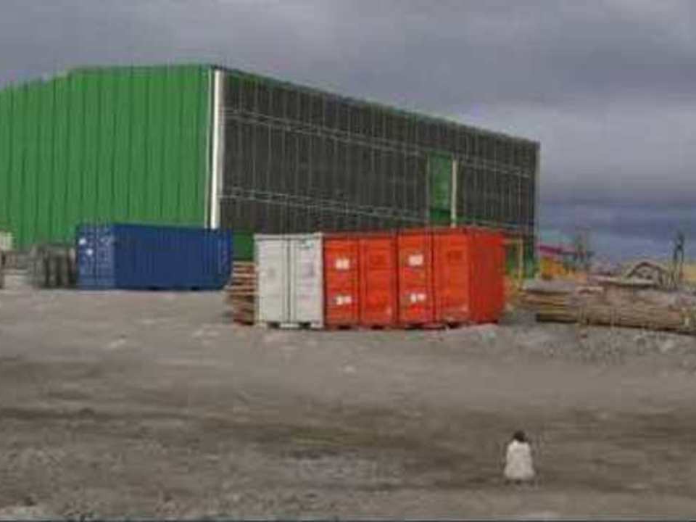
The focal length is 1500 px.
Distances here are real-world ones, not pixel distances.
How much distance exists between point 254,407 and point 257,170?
4540 centimetres

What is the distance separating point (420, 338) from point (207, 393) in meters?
10.3

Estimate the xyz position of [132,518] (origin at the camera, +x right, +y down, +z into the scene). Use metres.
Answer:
(-1.73, 2.07, 12.13)

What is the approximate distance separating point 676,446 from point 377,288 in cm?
1836

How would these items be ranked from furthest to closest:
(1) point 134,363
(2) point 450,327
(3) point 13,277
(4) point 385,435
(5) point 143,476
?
(3) point 13,277, (2) point 450,327, (1) point 134,363, (4) point 385,435, (5) point 143,476

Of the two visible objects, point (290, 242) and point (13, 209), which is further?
point (13, 209)

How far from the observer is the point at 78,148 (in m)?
71.2

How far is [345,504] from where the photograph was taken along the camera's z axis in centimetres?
1308

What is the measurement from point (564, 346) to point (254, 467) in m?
19.2

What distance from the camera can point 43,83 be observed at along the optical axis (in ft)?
238

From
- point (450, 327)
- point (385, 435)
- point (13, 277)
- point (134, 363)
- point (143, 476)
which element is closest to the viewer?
point (143, 476)

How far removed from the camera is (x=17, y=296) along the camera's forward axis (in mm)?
47457

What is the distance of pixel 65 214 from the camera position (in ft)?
234

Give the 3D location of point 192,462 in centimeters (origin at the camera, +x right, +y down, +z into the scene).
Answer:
(-168, 217, 1627)

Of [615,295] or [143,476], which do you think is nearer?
[143,476]

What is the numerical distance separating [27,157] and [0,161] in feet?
7.51

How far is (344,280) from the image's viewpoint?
124 ft

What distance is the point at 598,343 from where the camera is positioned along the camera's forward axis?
34729 mm

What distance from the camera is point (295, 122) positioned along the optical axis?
71.2 meters

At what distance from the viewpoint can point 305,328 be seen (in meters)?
37.9

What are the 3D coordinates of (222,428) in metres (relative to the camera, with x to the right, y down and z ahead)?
(-1.69, 2.25, 20.27)

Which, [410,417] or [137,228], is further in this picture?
[137,228]

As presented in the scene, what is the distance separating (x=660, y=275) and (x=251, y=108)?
824 inches
